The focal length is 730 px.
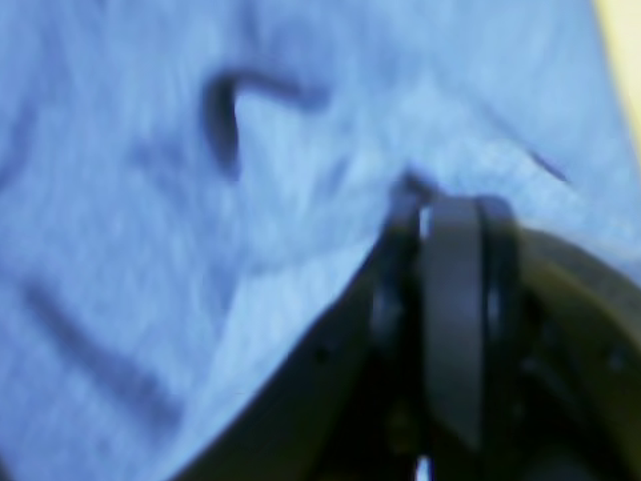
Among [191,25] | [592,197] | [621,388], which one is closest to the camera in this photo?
[621,388]

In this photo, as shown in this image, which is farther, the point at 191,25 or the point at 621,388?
the point at 191,25

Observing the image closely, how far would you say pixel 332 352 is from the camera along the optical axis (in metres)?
0.086

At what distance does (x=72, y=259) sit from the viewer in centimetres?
26.4

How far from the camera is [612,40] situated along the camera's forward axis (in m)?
0.190

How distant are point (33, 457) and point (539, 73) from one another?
0.195 meters

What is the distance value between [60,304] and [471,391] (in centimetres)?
19.8

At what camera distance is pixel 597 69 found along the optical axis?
0.622 feet

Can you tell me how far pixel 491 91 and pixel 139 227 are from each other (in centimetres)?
12.2

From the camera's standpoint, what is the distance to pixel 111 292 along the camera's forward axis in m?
0.251

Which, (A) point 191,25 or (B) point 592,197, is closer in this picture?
(B) point 592,197

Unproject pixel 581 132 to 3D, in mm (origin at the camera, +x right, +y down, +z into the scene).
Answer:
(70, -29, 187)

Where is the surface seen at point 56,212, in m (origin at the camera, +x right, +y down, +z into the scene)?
(-0.088, -0.009, 0.274)

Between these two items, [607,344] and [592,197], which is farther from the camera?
[592,197]

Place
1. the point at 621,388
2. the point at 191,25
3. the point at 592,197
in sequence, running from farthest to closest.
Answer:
the point at 191,25
the point at 592,197
the point at 621,388

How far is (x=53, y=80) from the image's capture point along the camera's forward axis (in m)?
0.292

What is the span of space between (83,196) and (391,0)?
124 mm

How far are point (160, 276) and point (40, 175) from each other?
71mm

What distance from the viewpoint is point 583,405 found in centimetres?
7.4

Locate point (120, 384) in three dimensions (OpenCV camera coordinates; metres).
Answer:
(-0.060, 0.045, 0.239)

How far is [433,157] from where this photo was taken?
0.206 m

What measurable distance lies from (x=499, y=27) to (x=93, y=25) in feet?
0.508

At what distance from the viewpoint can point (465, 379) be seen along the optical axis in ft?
0.295
